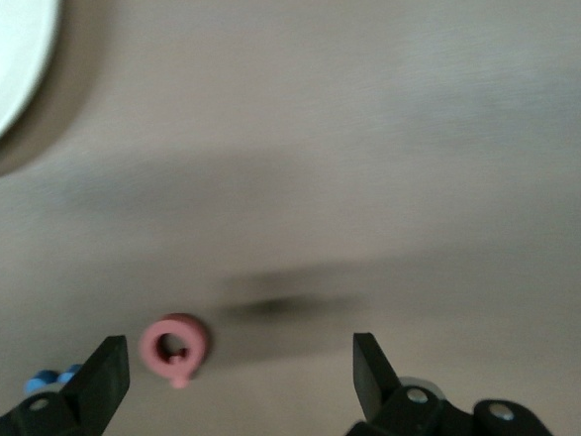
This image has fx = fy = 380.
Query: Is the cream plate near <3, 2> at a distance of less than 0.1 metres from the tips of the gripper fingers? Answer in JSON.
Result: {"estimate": false}
